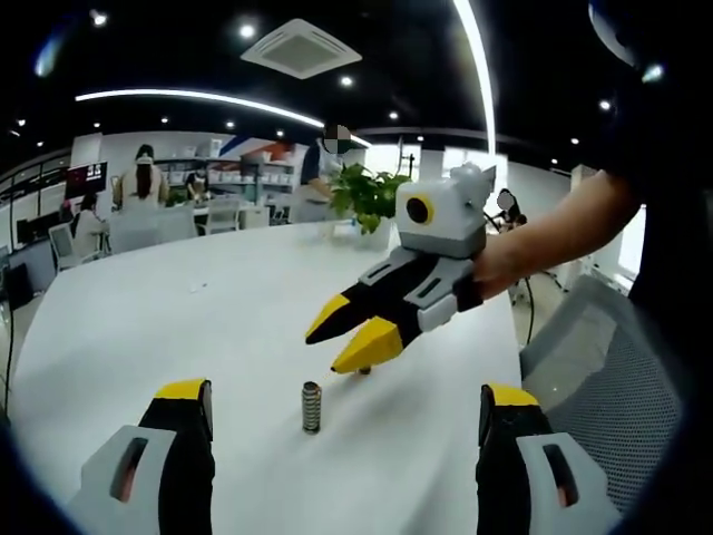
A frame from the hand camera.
Q: Along the viewing direction, how far away is the spot at pixel x=535, y=363?
A: 27.2 cm.
Q: From the spot at pixel x=339, y=406, how far is the spot at pixel x=441, y=433?
A: 10.4 cm.
Q: Let me know whether the spot at pixel x=186, y=122 is farther from the camera than 240 cm. Yes or no?
A: Yes.
Q: Is the spot at pixel x=521, y=273 out past 40 cm from the camera? Yes or no?
A: No.
